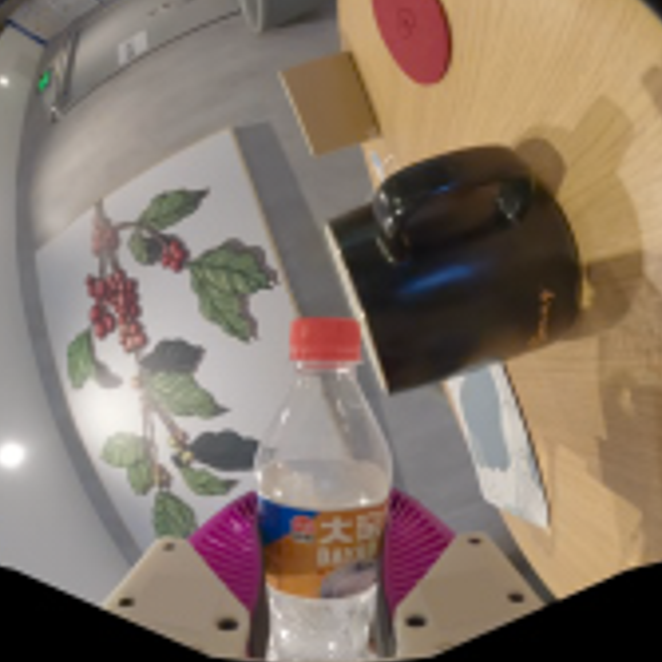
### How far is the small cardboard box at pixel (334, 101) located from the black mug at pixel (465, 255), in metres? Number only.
0.293

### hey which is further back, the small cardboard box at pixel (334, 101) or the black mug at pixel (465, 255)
small cardboard box

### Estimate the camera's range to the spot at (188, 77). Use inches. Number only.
50.8

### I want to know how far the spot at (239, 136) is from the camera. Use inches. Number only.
50.7

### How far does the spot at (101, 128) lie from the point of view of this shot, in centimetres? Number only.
130.6

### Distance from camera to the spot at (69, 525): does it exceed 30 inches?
Yes

